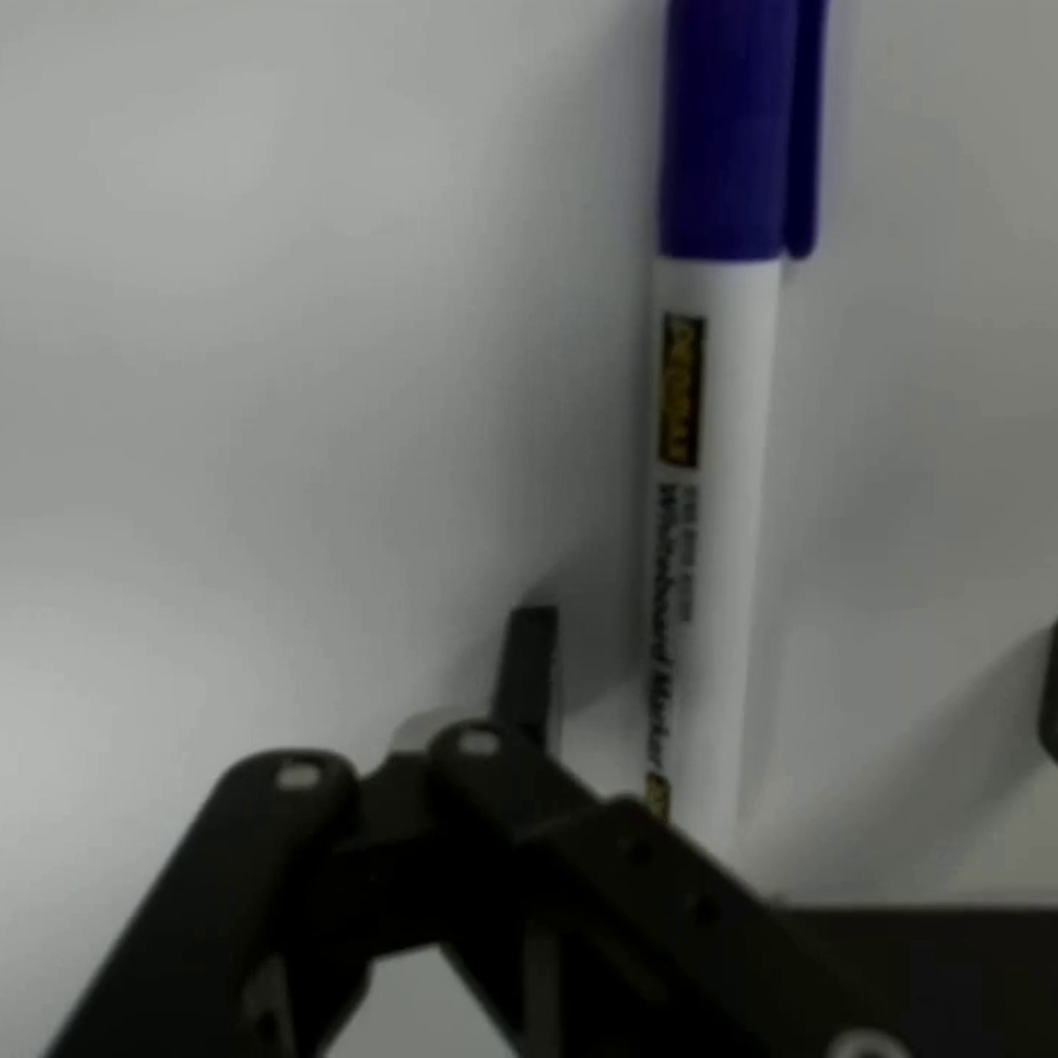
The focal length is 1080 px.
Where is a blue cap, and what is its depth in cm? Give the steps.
Pixel: (739, 171)
Opposite edges: (665, 125), (819, 132)
Apparent size = √((819 − 665)² + (132 − 125)²) = 154 px
True size ≈ 1.9 cm
Depth = focal length × true size ÷ apparent size = 1080 × 1.9 ÷ 154 = 13.3 cm
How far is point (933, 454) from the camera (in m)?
0.152
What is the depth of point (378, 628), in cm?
16.4
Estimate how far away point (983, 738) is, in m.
0.169
